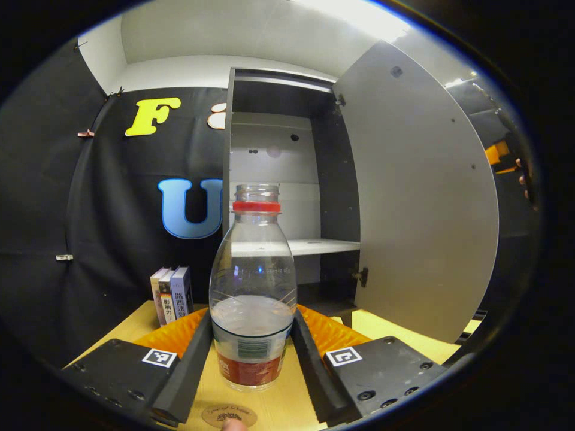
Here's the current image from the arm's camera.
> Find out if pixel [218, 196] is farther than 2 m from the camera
no
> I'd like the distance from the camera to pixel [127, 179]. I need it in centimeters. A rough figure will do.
63 cm
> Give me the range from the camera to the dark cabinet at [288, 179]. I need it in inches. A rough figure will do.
29 in
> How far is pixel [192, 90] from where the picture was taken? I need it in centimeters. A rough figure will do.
81 cm
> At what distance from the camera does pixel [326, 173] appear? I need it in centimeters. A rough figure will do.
69 cm
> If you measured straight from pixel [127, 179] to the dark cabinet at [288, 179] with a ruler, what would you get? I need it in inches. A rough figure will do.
29 in
